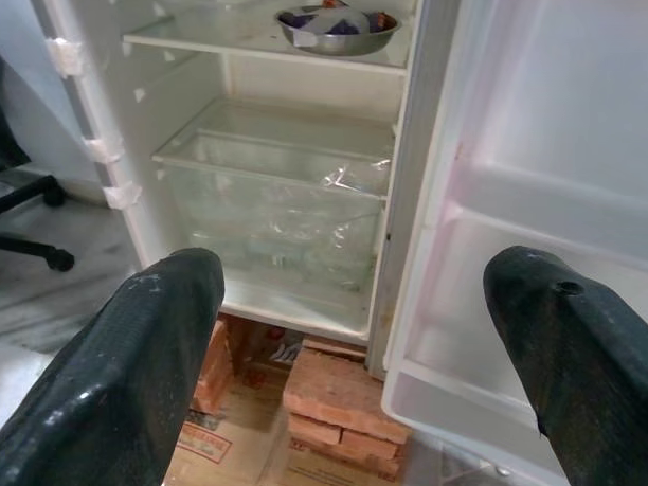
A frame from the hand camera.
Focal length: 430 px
[request] Which object has the greater depth, the spot at (365,311) or the spot at (497,45)? Reply in plain English.
[reply] The spot at (365,311), I'd say.
[request] Next: the spot at (300,23) or the spot at (216,63), which is closer to the camera? Reply in plain English.
[reply] Going with the spot at (300,23).
[request] How far is the spot at (320,432) from where the picture was taken (inches)? Reply in plain English.
[reply] It's 29.5 inches away.
[request] Which is further into the scene, the spot at (195,238) or the spot at (601,288)? Reply in plain English.
[reply] The spot at (195,238) is the more distant one.
[request] Report the point-to-point distance between the spot at (216,63) and the spot at (195,238). In inches, please. Reply in plain English.
[reply] 13.4 inches or so.
